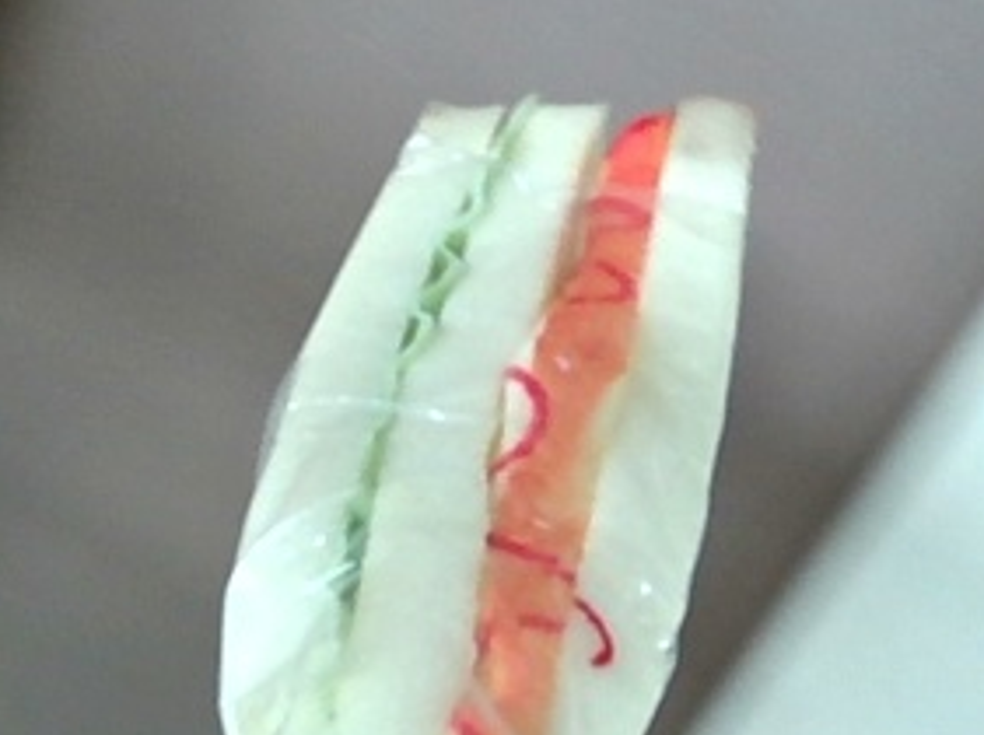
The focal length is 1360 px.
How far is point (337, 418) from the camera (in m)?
0.15
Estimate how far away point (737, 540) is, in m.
0.32
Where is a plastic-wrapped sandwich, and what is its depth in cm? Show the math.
Location: (453, 596)
Endpoints: (230, 599), (657, 693)
Size in pixels = √((657 − 230)² + (693 − 599)²) = 437 px
Actual size ≈ 4.3 cm
Distance from the camera = focal length × actual size ÷ size in pixels = 1360 × 4.3 ÷ 437 = 13.4 cm
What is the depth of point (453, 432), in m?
0.14
